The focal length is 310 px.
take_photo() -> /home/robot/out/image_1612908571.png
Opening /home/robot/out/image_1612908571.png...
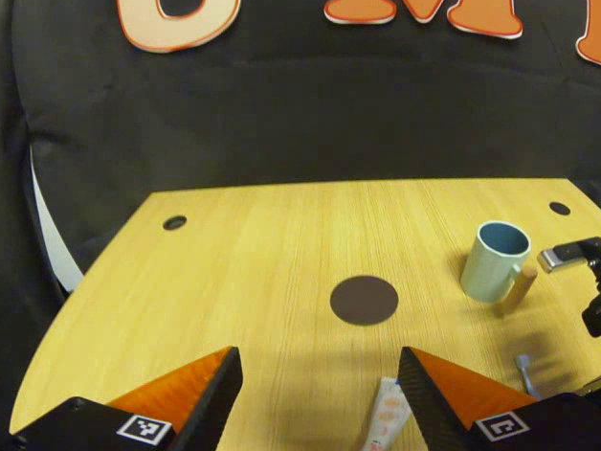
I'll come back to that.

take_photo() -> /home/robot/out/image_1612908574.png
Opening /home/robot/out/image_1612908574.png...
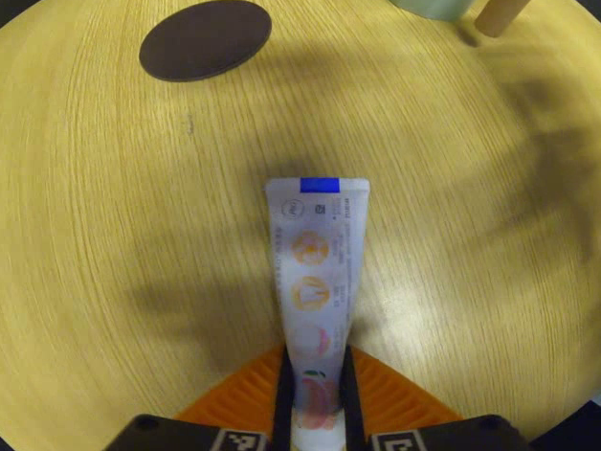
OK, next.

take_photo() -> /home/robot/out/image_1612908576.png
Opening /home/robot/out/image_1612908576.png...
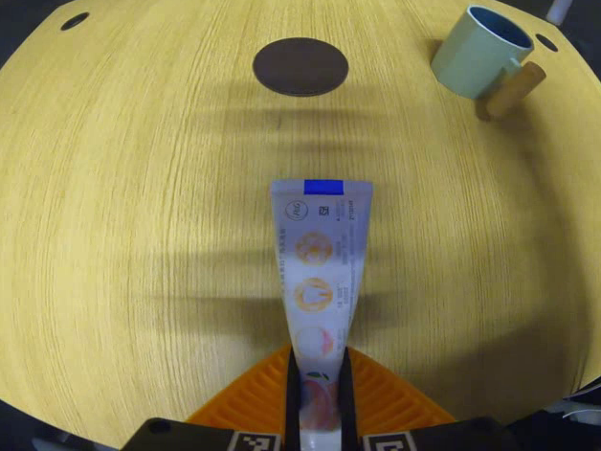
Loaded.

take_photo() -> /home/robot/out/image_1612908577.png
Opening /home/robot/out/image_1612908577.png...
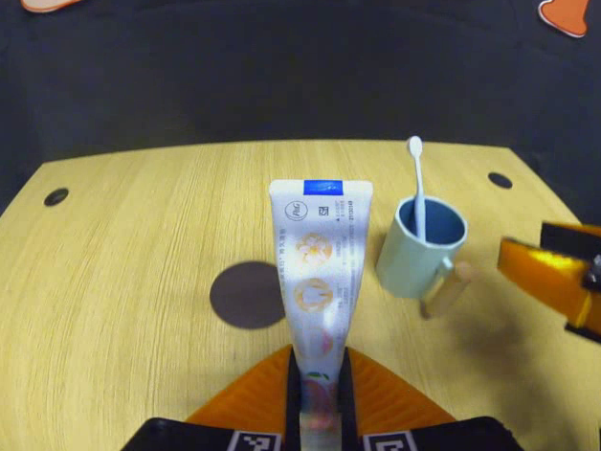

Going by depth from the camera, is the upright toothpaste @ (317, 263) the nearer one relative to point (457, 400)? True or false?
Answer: True
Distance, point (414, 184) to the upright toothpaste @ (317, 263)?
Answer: 50 cm
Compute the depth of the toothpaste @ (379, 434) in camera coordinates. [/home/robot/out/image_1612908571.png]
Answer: 21 cm
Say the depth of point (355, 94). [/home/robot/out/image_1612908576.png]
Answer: 28 cm
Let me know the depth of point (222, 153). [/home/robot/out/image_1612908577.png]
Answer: 60 cm
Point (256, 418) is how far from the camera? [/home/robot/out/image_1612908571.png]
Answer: 25 cm
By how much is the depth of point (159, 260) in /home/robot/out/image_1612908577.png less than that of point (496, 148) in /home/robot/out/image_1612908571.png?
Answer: 12 cm
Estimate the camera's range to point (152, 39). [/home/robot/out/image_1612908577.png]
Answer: 37 cm
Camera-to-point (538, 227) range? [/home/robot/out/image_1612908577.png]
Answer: 47 cm
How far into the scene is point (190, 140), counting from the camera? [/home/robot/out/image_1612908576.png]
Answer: 26 cm
